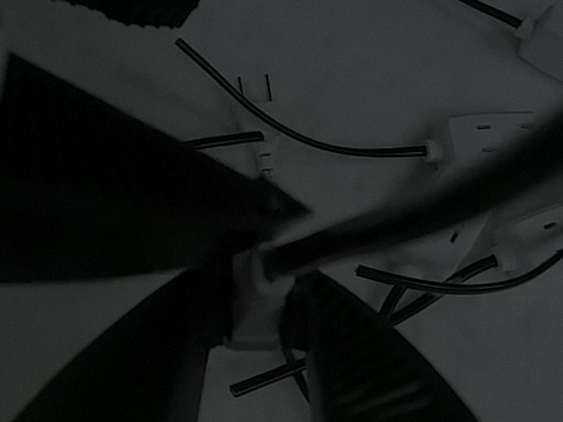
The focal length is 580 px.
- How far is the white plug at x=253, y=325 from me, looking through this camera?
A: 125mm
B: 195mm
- A
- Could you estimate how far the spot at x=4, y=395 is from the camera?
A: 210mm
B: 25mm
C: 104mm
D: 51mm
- A
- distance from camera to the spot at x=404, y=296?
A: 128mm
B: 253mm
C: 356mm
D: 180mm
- B
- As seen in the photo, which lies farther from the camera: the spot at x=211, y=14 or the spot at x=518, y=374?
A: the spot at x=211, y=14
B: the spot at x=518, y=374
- A
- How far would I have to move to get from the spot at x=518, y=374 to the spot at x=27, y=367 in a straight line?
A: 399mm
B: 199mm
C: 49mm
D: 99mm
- B
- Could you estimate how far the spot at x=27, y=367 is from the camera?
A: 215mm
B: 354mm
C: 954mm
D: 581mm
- A
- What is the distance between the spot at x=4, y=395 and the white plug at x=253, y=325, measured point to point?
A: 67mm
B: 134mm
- B
